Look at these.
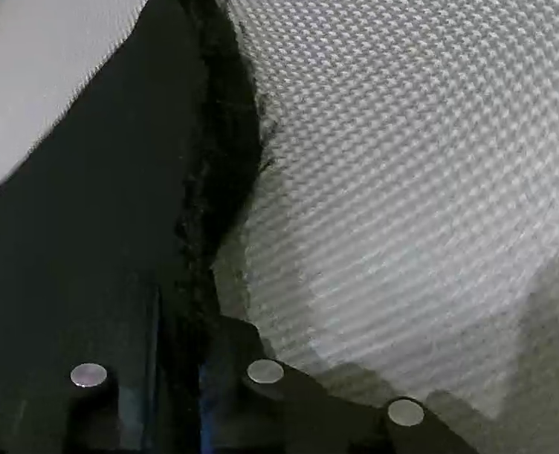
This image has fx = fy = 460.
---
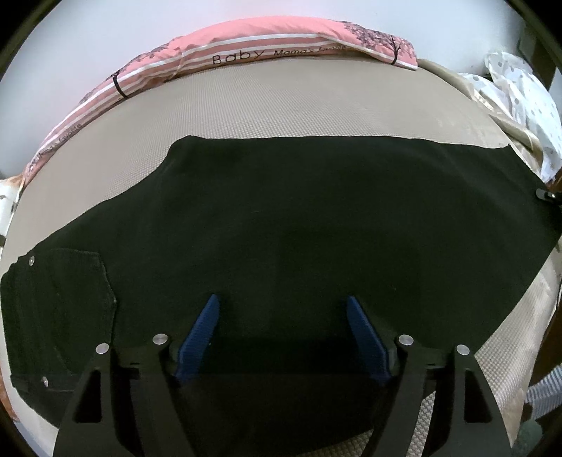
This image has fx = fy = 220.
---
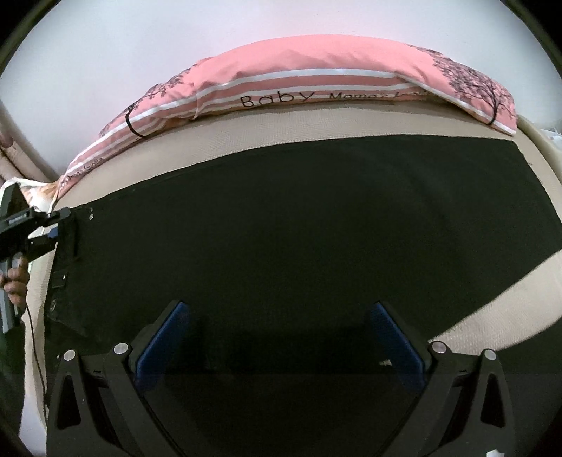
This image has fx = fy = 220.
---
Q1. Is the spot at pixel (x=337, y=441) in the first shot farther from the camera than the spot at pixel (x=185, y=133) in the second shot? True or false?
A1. False

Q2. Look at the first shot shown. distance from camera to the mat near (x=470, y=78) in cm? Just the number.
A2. 9.8

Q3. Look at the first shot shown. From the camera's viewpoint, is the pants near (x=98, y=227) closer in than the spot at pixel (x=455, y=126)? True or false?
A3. False

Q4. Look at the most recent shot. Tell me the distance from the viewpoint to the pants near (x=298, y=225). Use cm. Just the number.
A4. 16.1

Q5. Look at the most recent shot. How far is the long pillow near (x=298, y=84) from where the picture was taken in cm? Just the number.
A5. 20.8

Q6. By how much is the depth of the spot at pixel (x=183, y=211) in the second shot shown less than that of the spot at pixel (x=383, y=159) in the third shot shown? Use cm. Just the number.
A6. 4.5

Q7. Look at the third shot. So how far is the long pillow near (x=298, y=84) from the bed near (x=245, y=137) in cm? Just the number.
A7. 9.1

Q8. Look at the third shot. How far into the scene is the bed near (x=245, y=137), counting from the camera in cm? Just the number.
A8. 23.1

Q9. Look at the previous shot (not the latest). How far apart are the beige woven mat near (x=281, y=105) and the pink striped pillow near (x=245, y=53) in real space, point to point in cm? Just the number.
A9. 20.3

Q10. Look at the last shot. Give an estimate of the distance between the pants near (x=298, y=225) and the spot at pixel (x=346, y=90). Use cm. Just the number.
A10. 19.0

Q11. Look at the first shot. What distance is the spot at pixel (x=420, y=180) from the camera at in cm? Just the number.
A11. 10.3

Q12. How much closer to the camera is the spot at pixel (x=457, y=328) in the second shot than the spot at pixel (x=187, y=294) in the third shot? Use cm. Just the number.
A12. 5.7

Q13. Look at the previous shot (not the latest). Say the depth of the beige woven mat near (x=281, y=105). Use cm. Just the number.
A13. 21.0

